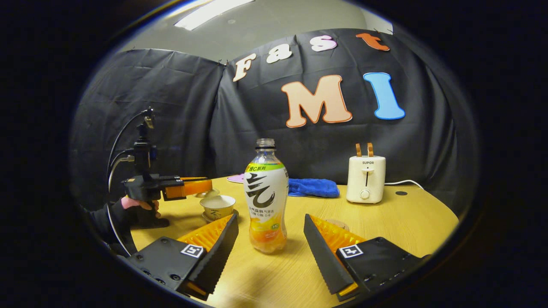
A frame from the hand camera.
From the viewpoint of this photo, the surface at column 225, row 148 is 123.3 cm away.
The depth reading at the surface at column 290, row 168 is 85.2 cm.
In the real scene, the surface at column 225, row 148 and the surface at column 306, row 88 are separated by 90.3 cm, point to point.
